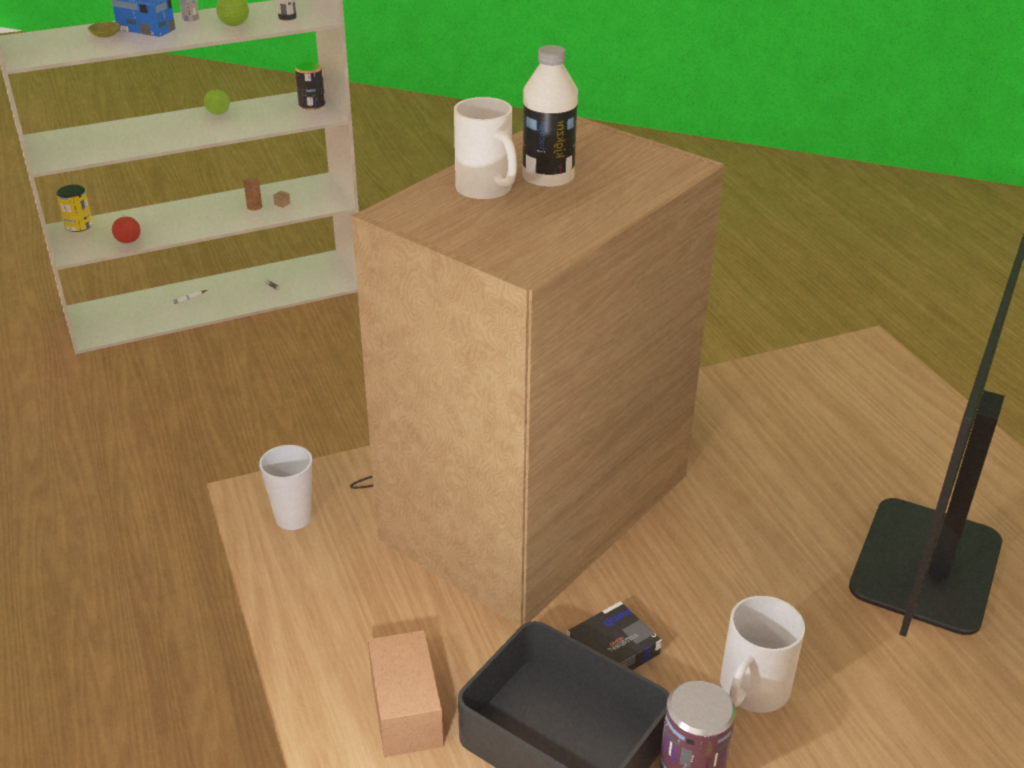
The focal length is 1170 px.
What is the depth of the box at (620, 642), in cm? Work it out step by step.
Real size ≈ 8.6 cm
Edge pixels: (592, 616), (642, 663)
Apparent size = √((642 − 592)² + (663 − 616)²) = 69 px
Distance = focal length × real size / apparent size = 1170 × 8.6 / 69 = 145.8 cm
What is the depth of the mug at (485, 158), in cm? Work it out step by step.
Real size ≈ 11.9 cm
Edge pixels: (484, 97), (486, 198)
Apparent size = √((486 − 484)² + (198 − 97)²) = 101 px
Distance = focal length × real size / apparent size = 1170 × 11.9 / 101 = 137.9 cm
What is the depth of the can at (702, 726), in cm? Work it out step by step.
Real size ≈ 7.0 cm
Edge pixels: (665, 722), (732, 730)
Apparent size = √((732 − 665)² + (730 − 722)²) = 67 px
Distance = focal length × real size / apparent size = 1170 × 7.0 / 67 = 122.2 cm
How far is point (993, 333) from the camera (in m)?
1.286
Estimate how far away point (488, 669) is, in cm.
136.5
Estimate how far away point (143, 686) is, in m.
2.283
